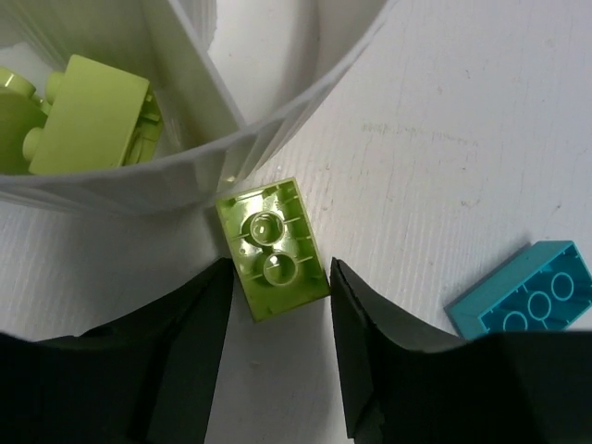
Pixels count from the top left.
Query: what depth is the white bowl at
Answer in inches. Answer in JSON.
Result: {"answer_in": 5.9}
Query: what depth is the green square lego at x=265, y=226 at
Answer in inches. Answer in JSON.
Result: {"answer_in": 5.4}
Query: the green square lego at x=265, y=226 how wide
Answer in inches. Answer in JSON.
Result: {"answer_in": 1.2}
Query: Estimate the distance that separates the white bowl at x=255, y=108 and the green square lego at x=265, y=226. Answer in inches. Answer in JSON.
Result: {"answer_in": 2.0}
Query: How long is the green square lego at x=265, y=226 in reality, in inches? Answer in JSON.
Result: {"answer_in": 1.8}
